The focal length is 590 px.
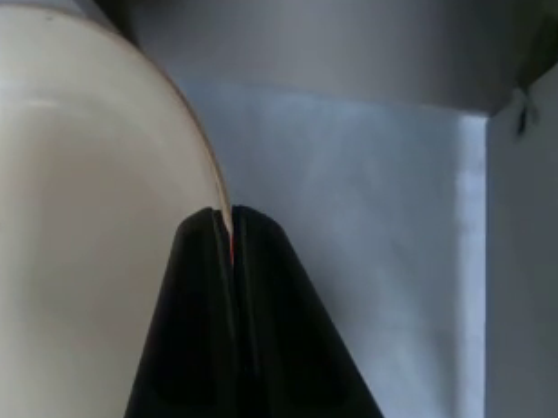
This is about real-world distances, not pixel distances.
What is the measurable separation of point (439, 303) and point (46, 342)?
0.636 metres

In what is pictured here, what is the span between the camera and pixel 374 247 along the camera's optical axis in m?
0.743

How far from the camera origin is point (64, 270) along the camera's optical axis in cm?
16.3

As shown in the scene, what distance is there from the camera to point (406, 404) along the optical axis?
2.482 ft

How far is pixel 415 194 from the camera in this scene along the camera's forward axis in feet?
2.406

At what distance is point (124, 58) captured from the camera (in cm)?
15.0

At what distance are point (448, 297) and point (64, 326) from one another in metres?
0.635

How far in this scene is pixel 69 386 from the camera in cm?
15.7

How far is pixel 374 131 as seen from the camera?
2.402 feet

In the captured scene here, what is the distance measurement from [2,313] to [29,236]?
0.025m

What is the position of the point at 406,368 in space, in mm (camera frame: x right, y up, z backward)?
(154, -197, -752)

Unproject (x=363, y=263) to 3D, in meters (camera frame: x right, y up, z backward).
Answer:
(0.099, -0.067, -0.745)

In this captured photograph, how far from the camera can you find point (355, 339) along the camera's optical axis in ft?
2.460

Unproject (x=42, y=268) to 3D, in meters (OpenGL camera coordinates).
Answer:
(-0.069, -0.017, -0.164)

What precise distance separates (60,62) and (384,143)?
60.3cm

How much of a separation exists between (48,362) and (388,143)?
0.616 metres

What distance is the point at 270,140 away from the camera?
744 mm

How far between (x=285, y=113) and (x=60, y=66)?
1.926 ft
